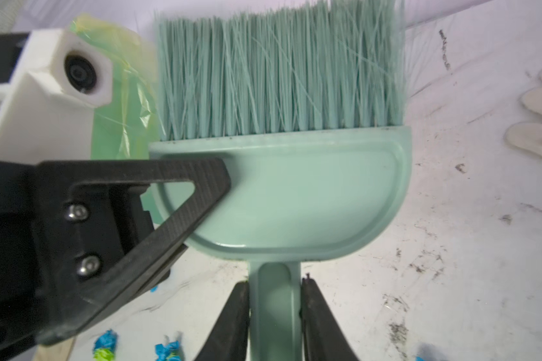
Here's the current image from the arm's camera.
> For this frame, decide whether the end effector is aligned with the mint-green brush at 286,194 to within 2 cm. Yes or no?
no
> How far ahead of the fingertips, in the direction they point, is the mint-green brush at 286,194? Answer in a sentence.
The along-axis distance from the fingertips to the mint-green brush at 286,194 works out to 1.9 cm.
